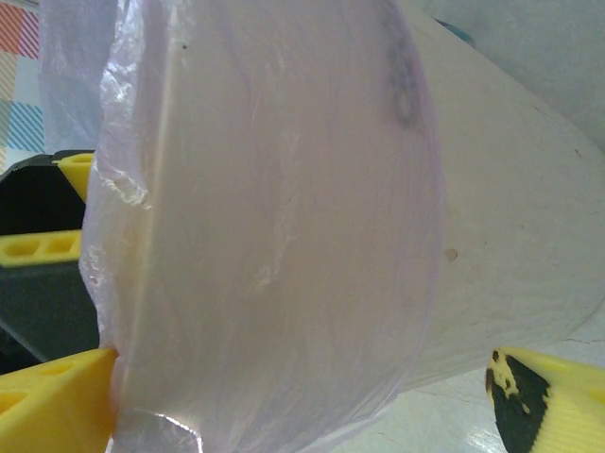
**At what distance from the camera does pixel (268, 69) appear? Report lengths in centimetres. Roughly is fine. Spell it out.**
eight centimetres

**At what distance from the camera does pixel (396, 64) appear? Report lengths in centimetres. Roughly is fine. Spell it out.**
eleven centimetres

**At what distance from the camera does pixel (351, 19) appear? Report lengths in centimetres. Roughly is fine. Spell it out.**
ten centimetres

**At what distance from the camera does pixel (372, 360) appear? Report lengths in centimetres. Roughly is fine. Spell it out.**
eleven centimetres

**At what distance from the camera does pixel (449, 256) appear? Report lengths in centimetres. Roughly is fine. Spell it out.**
thirteen centimetres

